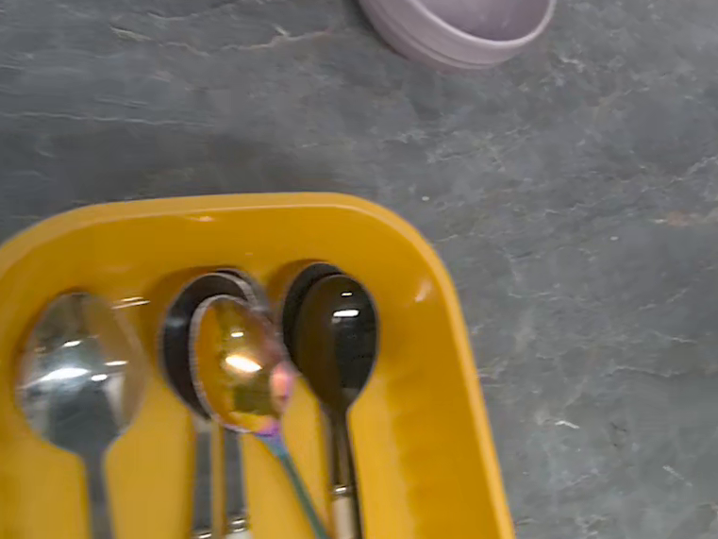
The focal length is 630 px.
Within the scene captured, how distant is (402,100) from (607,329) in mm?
178

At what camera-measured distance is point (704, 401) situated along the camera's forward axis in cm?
38.2

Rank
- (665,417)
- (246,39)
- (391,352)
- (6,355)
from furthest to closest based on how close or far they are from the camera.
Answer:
1. (665,417)
2. (246,39)
3. (391,352)
4. (6,355)

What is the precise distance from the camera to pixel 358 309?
0.934 ft

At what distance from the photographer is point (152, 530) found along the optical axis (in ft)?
0.865

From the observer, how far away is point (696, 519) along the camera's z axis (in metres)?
0.355

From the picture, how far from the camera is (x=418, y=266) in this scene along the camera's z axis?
0.877 feet

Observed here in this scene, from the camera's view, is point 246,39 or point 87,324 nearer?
point 87,324

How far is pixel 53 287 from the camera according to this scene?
0.799ft

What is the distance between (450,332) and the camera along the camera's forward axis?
26.1cm

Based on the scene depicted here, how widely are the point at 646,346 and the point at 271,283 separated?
23.8 cm

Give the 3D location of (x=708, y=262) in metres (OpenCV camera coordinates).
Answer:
(0.256, -0.004, 0.419)

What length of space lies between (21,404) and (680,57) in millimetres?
476

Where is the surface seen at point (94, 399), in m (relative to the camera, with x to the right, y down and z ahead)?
(-0.089, 0.043, 0.255)

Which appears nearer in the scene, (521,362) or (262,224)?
(262,224)

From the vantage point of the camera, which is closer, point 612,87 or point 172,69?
point 172,69

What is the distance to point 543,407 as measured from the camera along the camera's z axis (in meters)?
0.340

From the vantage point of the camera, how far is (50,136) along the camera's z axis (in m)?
0.294

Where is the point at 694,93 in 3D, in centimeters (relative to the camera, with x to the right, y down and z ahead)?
(27.2, -13.4, 46.4)

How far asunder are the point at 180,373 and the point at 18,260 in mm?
73

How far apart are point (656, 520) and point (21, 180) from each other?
0.352m

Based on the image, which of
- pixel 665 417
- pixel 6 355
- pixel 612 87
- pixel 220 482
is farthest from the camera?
pixel 612 87

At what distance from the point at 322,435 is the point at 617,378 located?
0.606 ft
